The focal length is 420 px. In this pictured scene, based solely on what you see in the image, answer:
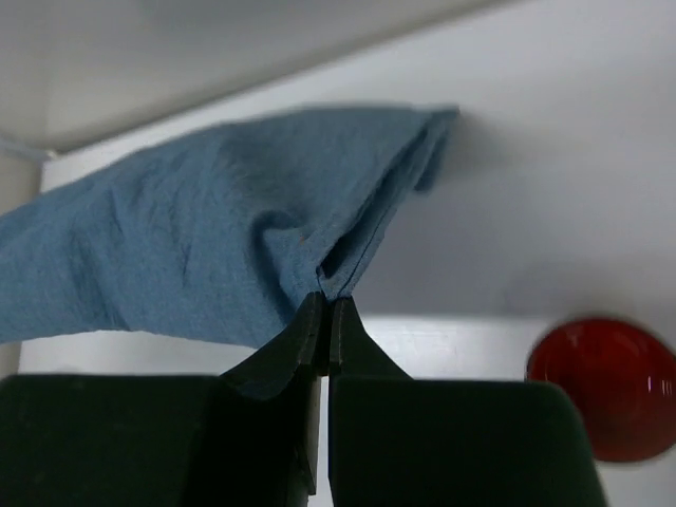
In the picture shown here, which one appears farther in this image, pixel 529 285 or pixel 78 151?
pixel 78 151

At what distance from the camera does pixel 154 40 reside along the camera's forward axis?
467 millimetres

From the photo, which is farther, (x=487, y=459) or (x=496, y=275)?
(x=496, y=275)

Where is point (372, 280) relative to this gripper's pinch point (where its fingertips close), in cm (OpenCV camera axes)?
(3.0, 1.1, 26.2)

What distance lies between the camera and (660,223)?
1.020 feet

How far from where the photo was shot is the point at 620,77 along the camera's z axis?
1.107 feet

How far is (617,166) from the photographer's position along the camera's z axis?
1.082 feet

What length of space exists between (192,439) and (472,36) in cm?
45.3

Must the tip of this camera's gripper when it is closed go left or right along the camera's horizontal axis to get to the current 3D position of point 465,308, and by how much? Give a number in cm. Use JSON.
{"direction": "right", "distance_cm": 11.1}

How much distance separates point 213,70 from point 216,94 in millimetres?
39

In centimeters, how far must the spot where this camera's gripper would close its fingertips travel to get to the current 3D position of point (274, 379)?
7.4

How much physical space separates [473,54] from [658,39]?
14.7 centimetres

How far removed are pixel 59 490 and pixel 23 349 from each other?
0.86 meters

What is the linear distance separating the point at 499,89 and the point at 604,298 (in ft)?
0.68

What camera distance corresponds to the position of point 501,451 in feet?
0.10

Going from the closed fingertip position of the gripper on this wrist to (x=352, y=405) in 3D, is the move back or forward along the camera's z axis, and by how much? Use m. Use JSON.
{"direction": "back", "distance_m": 0.117}

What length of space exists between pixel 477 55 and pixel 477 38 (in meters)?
0.02

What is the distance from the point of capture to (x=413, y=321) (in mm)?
387

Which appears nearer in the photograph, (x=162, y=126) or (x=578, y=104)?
(x=578, y=104)

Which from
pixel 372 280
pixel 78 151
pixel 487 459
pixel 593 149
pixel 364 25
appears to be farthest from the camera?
pixel 78 151

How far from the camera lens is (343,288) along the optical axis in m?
0.15

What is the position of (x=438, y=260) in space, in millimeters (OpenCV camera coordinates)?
(85, 9, 385)

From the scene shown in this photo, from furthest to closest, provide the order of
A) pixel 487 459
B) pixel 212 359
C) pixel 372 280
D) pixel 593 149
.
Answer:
pixel 212 359, pixel 372 280, pixel 593 149, pixel 487 459

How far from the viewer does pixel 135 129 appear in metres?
0.64

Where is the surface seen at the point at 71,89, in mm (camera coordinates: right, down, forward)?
(-380, -222, 563)

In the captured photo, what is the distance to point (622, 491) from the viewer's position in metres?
0.30

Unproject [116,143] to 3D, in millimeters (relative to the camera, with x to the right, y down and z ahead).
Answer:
(-367, -171, 654)
